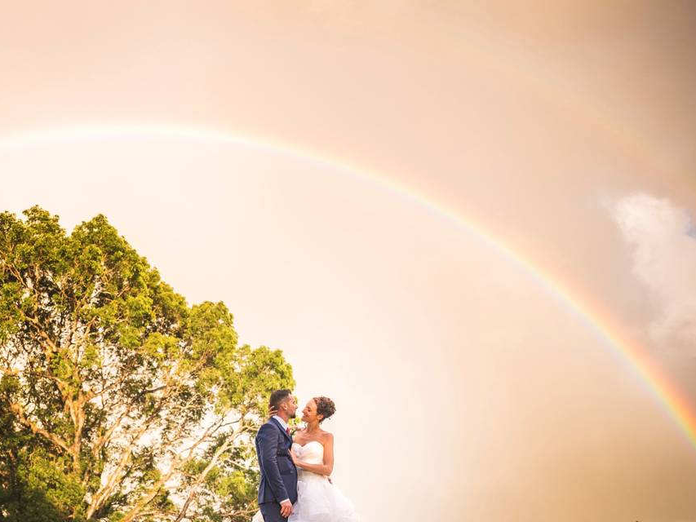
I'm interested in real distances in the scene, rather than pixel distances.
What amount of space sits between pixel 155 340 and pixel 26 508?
530 centimetres

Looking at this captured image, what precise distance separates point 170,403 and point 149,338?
2.96 metres

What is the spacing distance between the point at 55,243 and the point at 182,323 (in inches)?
177

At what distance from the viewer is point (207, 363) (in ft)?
65.7

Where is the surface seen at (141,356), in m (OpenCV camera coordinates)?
(-6.37, 2.93, 19.40)

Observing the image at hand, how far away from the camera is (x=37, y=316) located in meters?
18.0

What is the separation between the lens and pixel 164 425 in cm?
2031

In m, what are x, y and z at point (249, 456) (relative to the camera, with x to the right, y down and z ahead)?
(-3.19, 6.30, 20.36)

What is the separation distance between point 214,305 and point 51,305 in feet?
15.8

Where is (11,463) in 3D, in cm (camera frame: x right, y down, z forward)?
(-922, 554, 1715)

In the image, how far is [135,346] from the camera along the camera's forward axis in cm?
1782

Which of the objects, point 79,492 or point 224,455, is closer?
point 79,492

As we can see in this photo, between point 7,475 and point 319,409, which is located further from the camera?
point 7,475

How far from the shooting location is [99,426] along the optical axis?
19589 millimetres

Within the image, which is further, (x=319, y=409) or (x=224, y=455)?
(x=224, y=455)

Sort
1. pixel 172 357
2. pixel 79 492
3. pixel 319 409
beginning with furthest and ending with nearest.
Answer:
pixel 172 357
pixel 79 492
pixel 319 409

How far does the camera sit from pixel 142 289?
18.6m

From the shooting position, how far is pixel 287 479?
5861 mm

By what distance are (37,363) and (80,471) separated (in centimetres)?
356

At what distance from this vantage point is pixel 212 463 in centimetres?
1914

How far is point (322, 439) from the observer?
6375mm

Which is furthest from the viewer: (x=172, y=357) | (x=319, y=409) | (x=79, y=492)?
(x=172, y=357)

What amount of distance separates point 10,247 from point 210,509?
9867 millimetres
